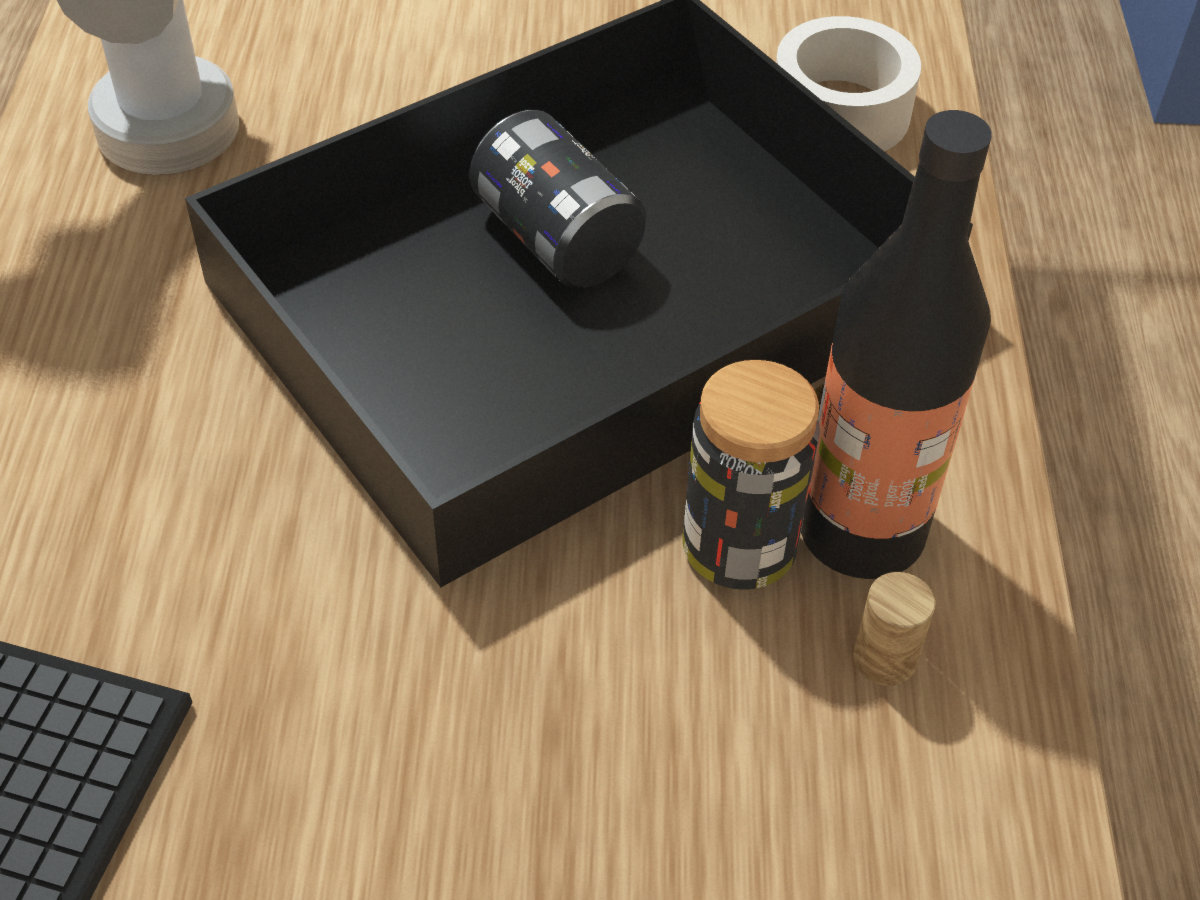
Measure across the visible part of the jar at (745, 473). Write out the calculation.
True size ≈ 6.5 cm
Opposite edges: (690, 463), (809, 486)
Size in the image = √((809 − 690)² + (486 − 463)²) = 121 px
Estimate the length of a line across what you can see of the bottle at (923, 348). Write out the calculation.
True size ≈ 7.4 cm
Opposite edges: (836, 323), (978, 364)
Size in the image = √((978 − 836)² + (364 − 323)²) = 148 px
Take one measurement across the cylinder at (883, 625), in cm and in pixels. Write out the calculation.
True size ≈ 3.4 cm
Opposite edges: (862, 619), (924, 637)
Size in the image = √((924 − 862)² + (637 − 619)²) = 65 px
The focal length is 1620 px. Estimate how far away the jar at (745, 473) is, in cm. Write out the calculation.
Depth = focal length × true size / size in the image = 1620 × 6.5 / 121 = 87.0 cm
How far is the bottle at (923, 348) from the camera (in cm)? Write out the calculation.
Depth = focal length × true size / size in the image = 1620 × 7.4 / 148 = 81.0 cm
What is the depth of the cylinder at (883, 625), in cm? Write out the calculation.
Depth = focal length × true size / size in the image = 1620 × 3.4 / 65 = 84.7 cm
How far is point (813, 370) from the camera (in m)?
1.03
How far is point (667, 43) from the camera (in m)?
1.20
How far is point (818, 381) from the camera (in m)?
1.04
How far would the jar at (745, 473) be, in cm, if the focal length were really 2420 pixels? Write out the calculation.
Depth = focal length × true size / size in the image = 2420 × 6.5 / 121 = 130.0 cm
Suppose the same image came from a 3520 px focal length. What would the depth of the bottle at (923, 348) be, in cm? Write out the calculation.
Depth = focal length × true size / size in the image = 3520 × 7.4 / 148 = 176.0 cm
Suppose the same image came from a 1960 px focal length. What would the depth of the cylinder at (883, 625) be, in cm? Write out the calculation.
Depth = focal length × true size / size in the image = 1960 × 3.4 / 65 = 102.5 cm
